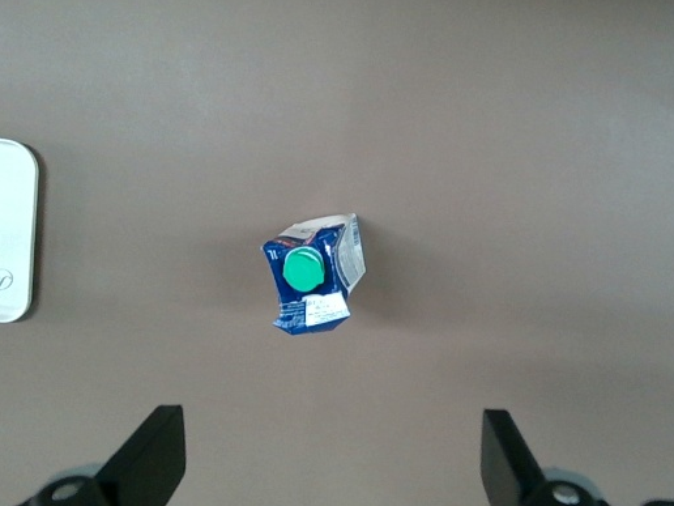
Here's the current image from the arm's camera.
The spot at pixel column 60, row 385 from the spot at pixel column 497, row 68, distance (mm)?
645 mm.
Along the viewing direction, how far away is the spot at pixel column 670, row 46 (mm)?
510 mm.
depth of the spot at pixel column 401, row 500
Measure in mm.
628 mm.
